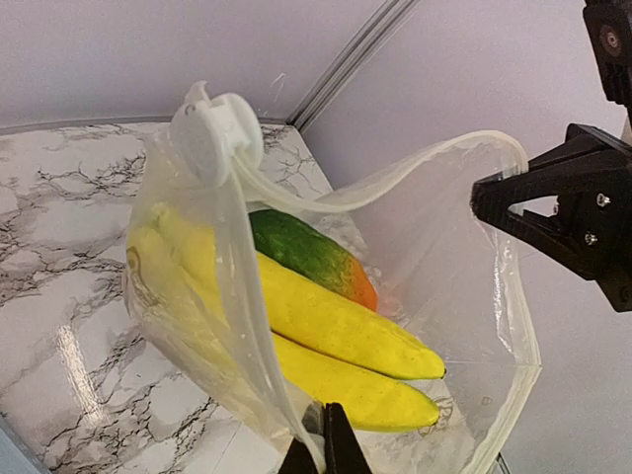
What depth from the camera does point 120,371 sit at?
0.258 m

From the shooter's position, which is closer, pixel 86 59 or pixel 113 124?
pixel 86 59

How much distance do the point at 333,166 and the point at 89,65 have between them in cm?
46.4

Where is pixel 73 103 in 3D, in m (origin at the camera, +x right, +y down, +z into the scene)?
(-0.334, -0.189, 0.334)

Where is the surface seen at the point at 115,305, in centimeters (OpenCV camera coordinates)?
(-20.7, 6.2, 28.5)

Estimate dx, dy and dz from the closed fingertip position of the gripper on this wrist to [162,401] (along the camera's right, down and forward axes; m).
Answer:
(-0.153, 0.097, 0.175)

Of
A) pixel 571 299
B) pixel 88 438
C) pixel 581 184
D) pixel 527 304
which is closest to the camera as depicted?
pixel 581 184

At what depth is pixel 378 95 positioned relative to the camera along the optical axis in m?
0.544

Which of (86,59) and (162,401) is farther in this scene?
(86,59)

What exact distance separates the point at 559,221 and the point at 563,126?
0.334m

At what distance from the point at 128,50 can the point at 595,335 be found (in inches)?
30.16

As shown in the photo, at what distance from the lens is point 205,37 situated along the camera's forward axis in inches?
14.80

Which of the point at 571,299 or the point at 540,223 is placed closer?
the point at 540,223

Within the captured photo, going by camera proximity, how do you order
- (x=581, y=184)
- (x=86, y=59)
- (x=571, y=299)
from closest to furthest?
(x=581, y=184) < (x=86, y=59) < (x=571, y=299)

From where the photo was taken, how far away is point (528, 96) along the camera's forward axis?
386 millimetres

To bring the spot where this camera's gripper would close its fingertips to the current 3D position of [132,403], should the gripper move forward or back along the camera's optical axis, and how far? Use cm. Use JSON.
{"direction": "forward", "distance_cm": 15.7}

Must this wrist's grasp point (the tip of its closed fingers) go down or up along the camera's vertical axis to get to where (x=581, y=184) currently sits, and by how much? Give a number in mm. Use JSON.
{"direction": "up", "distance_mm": 80}

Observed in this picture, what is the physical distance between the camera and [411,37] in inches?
18.79

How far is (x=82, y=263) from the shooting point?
282mm

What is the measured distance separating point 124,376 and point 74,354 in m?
0.053

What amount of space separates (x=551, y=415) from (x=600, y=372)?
0.121m

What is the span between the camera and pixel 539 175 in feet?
0.420

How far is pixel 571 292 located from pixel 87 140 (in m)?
0.710

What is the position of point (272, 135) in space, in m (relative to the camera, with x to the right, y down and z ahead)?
(-0.091, -0.195, 0.579)

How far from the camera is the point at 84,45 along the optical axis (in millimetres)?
278

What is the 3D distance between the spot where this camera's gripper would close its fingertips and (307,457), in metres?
0.030

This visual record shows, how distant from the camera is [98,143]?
35.5 cm
